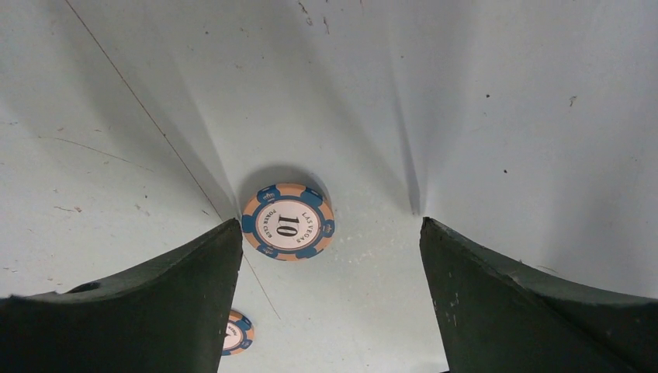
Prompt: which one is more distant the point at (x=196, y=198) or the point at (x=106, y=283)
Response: the point at (x=196, y=198)

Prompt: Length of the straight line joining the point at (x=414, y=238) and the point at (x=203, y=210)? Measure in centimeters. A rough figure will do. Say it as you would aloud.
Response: ten centimetres

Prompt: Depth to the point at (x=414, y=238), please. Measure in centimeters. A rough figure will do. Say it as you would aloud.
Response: sixteen centimetres

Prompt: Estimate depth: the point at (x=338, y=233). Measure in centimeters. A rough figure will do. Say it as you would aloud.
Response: sixteen centimetres

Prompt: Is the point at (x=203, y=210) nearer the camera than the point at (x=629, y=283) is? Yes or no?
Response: yes

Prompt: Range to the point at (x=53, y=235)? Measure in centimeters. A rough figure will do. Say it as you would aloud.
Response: fifteen centimetres

